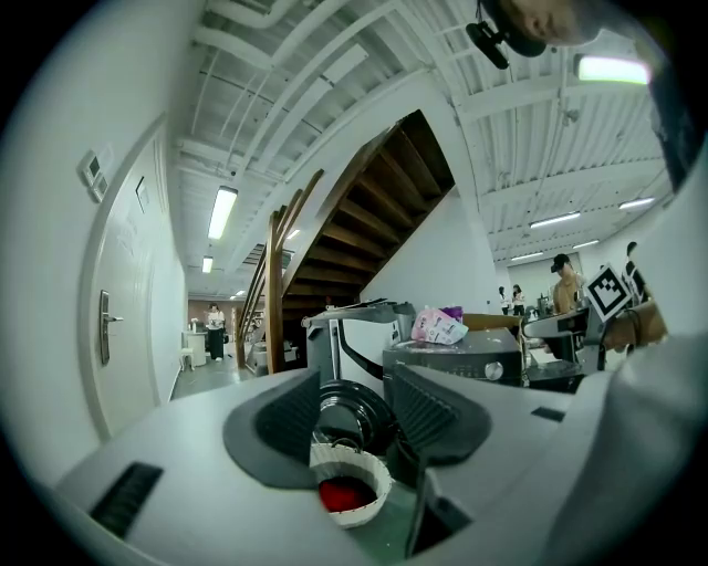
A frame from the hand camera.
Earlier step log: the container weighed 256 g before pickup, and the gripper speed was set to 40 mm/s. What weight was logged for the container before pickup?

256 g

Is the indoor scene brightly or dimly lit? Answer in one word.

Brightly

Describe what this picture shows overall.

A fisheye view from a gripper shows a white indoor space with a wooden staircase, a door on the left, a white basket holding something red between the gripper's jaws, and several people in the background.

farther from camera: the wooden staircase seen at column 382, row 211 than point column 391, row 273? Yes or no?

no

Estimate the camera's range to point column 325, row 437. Answer in a sentence.

From where the picture was taken, point column 325, row 437 is about 0.65 m away.

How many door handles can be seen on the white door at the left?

There is one door handle on the white door.

